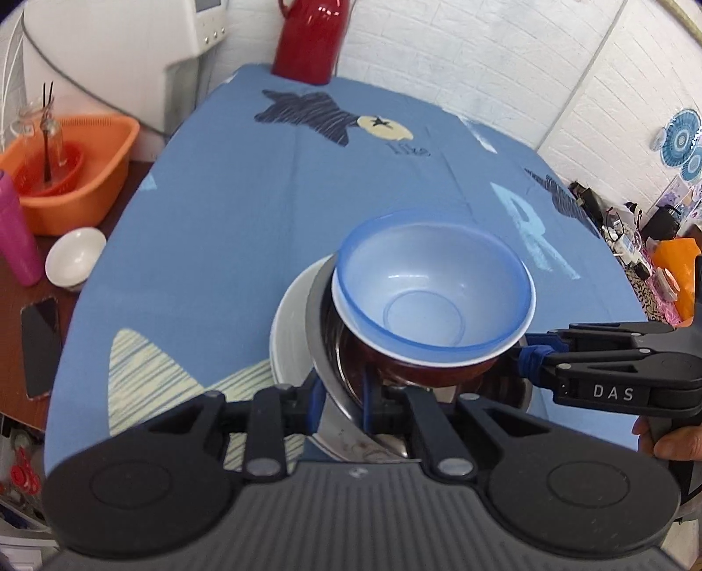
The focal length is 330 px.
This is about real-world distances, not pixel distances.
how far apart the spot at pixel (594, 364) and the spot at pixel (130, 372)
Just about 27.8 cm.
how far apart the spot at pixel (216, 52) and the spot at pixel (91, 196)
Just about 48.5 cm.
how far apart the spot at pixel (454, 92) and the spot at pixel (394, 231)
Just about 77.6 cm.
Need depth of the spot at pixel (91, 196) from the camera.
About 35.6 cm from the camera.
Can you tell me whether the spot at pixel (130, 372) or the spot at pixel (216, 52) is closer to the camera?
The spot at pixel (130, 372) is closer.
